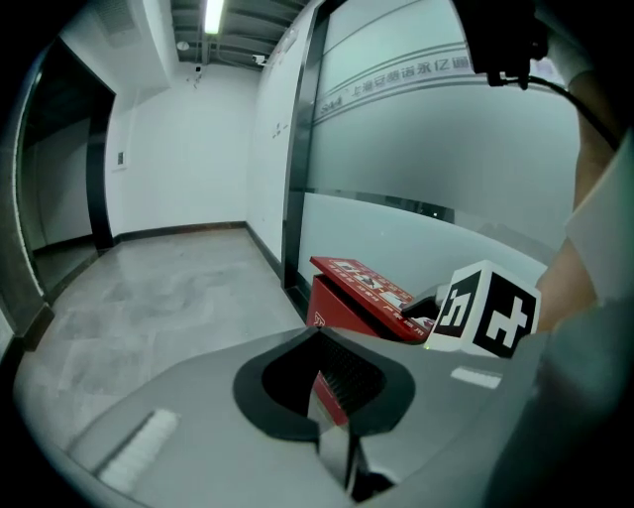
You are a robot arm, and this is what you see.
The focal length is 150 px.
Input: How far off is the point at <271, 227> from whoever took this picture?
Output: 148.6 cm.
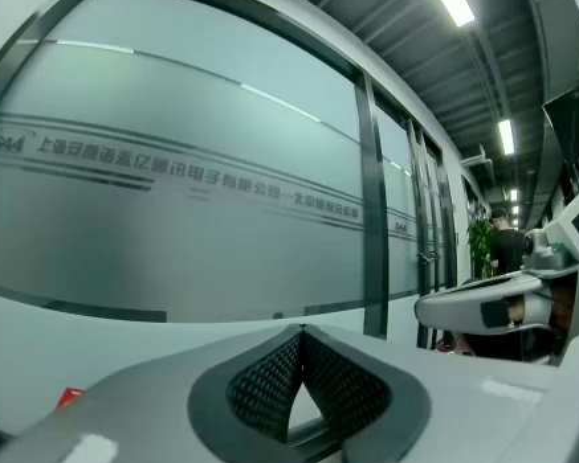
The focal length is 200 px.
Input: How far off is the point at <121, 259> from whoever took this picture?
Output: 50.4 cm.
